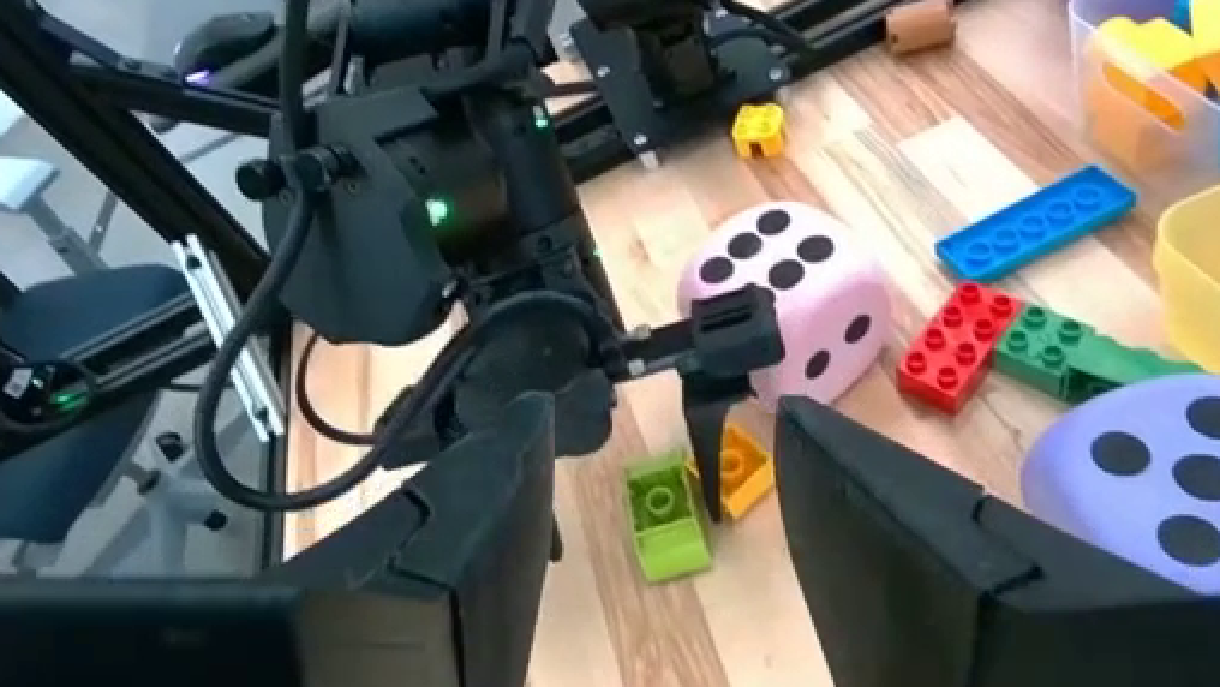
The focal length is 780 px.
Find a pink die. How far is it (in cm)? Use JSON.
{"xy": [776, 248], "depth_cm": 36.9}
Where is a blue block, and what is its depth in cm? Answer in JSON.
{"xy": [1086, 200], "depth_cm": 41.3}
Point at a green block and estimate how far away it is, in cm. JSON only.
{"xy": [659, 493], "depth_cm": 38.6}
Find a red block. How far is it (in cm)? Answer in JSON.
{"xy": [942, 368], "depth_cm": 37.2}
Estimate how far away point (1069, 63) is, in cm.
49.2
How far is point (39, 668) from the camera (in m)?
0.036
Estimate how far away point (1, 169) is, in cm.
126.1
